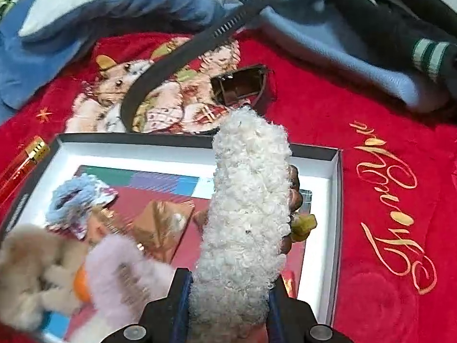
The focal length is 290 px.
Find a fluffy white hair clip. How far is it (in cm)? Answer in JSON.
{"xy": [247, 215], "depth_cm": 11.0}
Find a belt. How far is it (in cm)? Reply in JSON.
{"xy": [185, 52], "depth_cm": 39.9}
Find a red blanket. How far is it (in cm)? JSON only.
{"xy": [439, 215], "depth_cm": 19.5}
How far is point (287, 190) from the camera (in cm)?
11.9
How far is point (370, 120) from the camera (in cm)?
27.0
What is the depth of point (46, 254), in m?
0.22
